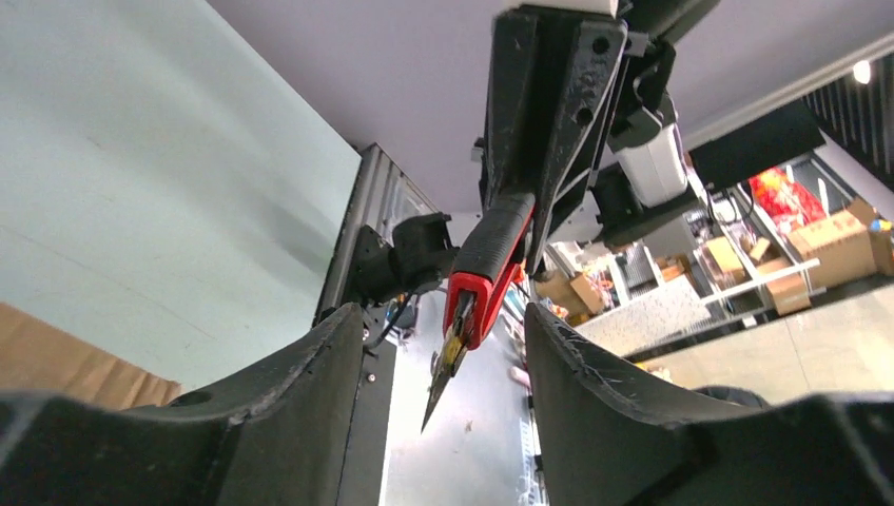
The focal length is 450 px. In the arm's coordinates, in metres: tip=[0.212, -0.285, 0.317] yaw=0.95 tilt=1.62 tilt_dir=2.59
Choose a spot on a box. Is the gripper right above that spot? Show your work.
Box: pixel (47, 361)
Spot straight below the gripper: (442, 307)
Gap right in the image ≈ -0.061 m
Gap up in the image ≈ 0.022 m, after correcting for the viewing angle (in raw pixels, the point is below the landing spot)
Image right, in the arm's axes = (cos(yaw), sin(yaw)) = (cos(0.95), sin(0.95)) = (0.582, 0.813)
Image up, in the arm's axes = (-sin(yaw), cos(yaw)) = (-0.813, 0.582)
Move = gap right · image right + gap up · image up = -0.061 · (0.582, 0.813) + 0.022 · (-0.813, 0.582) = (-0.053, -0.037) m
New position = tip + move = (0.212, -0.285) + (-0.053, -0.037) = (0.159, -0.322) m
Distance to move = √((-0.053)² + (-0.037)²) = 0.065 m
Lined up (within 0.02 m)? 0.065 ≥ 0.02, so no
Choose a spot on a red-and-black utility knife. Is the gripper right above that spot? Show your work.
Red-and-black utility knife: pixel (491, 252)
Spot straight below the gripper: (442, 307)
Gap right in the image ≈ 0.000 m
Gap up in the image ≈ 0.012 m
Image right, in the arm's axes = (cos(yaw), sin(yaw)) = (cos(0.95), sin(0.95)) = (0.582, 0.813)
Image up, in the arm's axes = (-sin(yaw), cos(yaw)) = (-0.813, 0.582)
Move = gap right · image right + gap up · image up = 0.000 · (0.582, 0.813) + 0.012 · (-0.813, 0.582) = (-0.010, 0.007) m
New position = tip + move = (0.212, -0.285) + (-0.010, 0.007) = (0.202, -0.278) m
Distance to move = √((-0.010)² + 0.007²) = 0.012 m
Lined up (within 0.02 m)? 0.012 < 0.02, so yes
